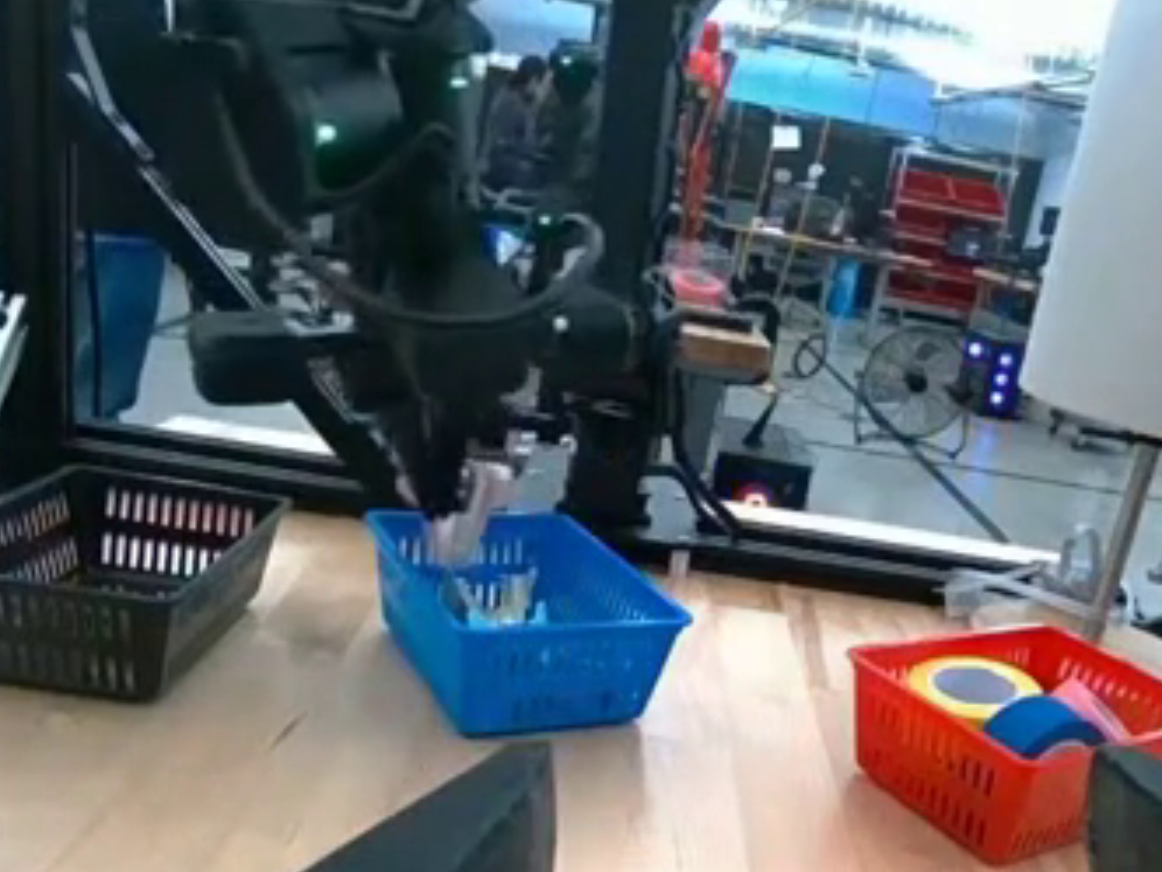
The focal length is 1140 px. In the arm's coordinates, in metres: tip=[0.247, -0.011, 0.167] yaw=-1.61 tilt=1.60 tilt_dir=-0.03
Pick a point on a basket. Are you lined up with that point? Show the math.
Basket: at (999, 800)
Going straight down, the gripper lands: below the image
Offset right in the image ≈ 0.122 m
Offset up in the image ≈ 0.310 m
Image right, in the arm's axes = (cos(yaw), sin(yaw)) = (cos(-1.61), sin(-1.61)) = (-0.039, -0.999)
Image up, in the arm's axes = (-sin(yaw), cos(yaw)) = (0.999, -0.039)
Move = offset right × image right + offset up × image up = 0.122 × (-0.039, -0.999) + 0.310 × (0.999, -0.039) = (0.305, -0.134) m
New position = tip + move = (0.247, -0.011) + (0.305, -0.134) = (0.552, -0.145) m
Distance to move = √(0.305² + (-0.134)²) = 0.333 m
Lined up (within 0.02 m)? 0.333 ≥ 0.02, so no
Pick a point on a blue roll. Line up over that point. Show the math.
Blue roll: at (1037, 726)
Going straight down, the gripper lands: below the image
Offset right in the image ≈ 0.135 m
Offset up in the image ≈ 0.326 m
Image right, in the arm's axes = (cos(yaw), sin(yaw)) = (cos(-1.61), sin(-1.61)) = (-0.039, -0.999)
Image up, in the arm's axes = (-sin(yaw), cos(yaw)) = (0.999, -0.039)
Move = offset right × image right + offset up × image up = 0.135 × (-0.039, -0.999) + 0.326 × (0.999, -0.039) = (0.320, -0.148) m
New position = tip + move = (0.247, -0.011) + (0.320, -0.148) = (0.567, -0.159) m
Distance to move = √(0.320² + (-0.148)²) = 0.353 m
Lined up already (within 0.02 m)? 0.353 ≥ 0.02, so no
